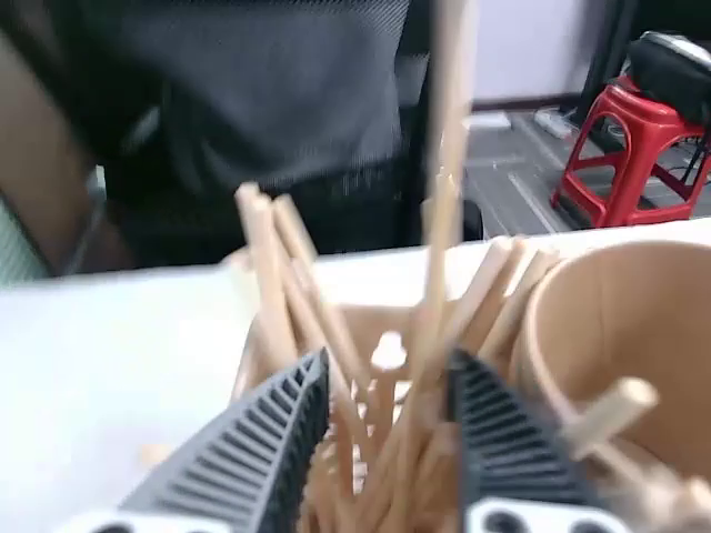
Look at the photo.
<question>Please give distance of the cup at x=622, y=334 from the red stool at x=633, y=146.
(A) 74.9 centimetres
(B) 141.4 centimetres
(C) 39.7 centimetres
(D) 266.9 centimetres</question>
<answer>B</answer>
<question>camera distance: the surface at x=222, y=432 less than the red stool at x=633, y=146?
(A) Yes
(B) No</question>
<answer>A</answer>
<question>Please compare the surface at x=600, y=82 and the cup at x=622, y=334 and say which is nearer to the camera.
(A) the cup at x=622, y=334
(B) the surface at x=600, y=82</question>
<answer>A</answer>
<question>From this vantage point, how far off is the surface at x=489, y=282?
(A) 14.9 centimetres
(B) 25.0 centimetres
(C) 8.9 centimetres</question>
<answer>A</answer>
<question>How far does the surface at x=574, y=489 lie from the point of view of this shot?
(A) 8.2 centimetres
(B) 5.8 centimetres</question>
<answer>A</answer>
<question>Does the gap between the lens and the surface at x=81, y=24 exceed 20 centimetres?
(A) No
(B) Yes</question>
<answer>B</answer>
